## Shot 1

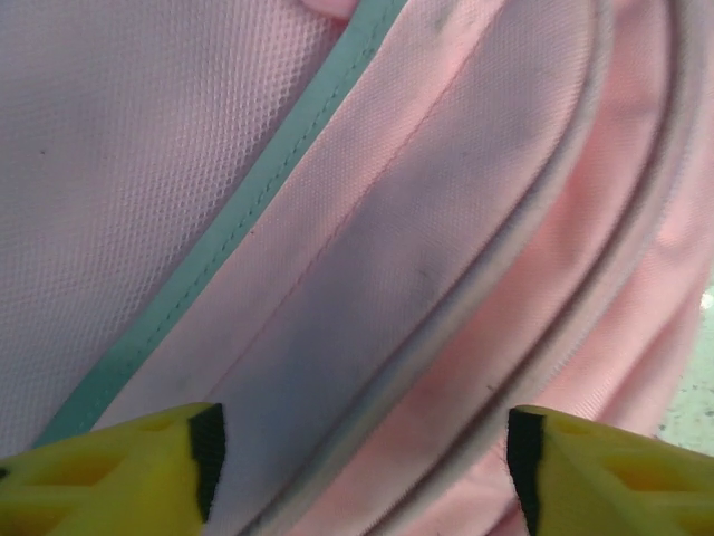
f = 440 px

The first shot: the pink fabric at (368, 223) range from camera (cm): 10.6
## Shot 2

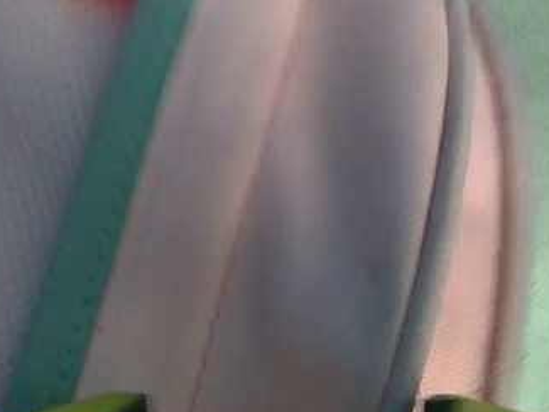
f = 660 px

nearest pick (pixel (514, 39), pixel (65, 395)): pixel (65, 395)
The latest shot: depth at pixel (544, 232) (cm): 39.8
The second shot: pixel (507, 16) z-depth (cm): 40.2
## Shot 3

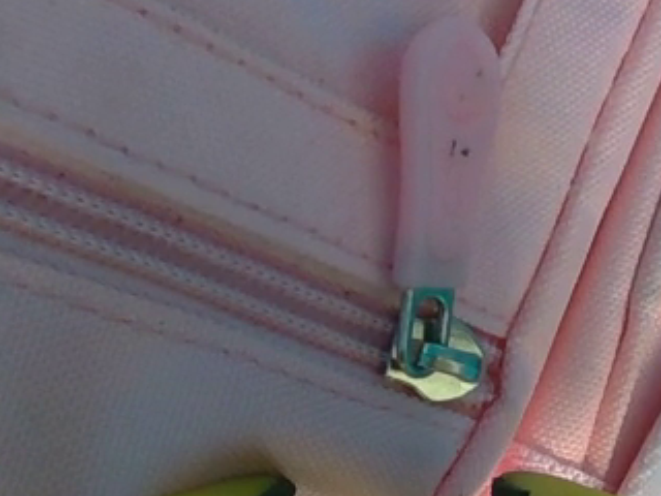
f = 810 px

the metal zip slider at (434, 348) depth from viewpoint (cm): 9.9
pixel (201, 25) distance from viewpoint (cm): 8.7
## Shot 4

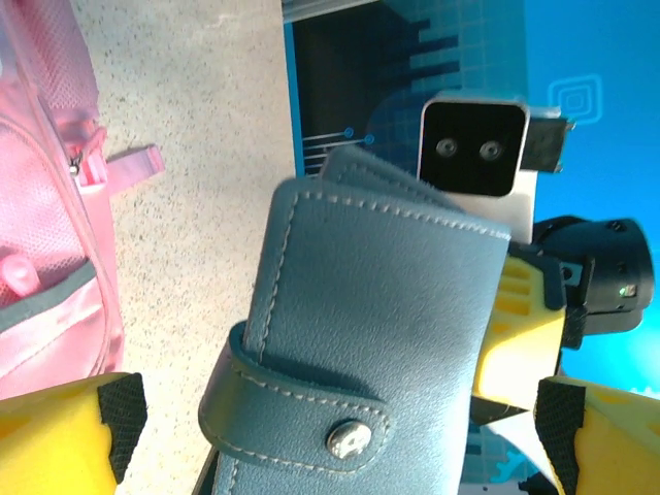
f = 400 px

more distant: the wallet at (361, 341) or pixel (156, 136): pixel (156, 136)
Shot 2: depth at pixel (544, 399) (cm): 38.3
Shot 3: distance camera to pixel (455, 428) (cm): 10.3
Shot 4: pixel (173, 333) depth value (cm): 41.6
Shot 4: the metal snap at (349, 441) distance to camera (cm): 7.3
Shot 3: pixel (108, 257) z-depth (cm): 8.6
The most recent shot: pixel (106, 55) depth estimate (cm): 35.4
